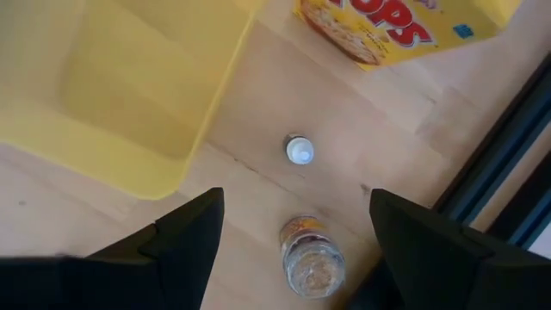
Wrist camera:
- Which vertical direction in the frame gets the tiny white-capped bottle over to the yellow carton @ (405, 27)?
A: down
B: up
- B
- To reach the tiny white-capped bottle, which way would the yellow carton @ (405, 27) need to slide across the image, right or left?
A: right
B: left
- B
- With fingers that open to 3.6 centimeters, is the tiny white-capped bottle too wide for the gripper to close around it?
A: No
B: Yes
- A
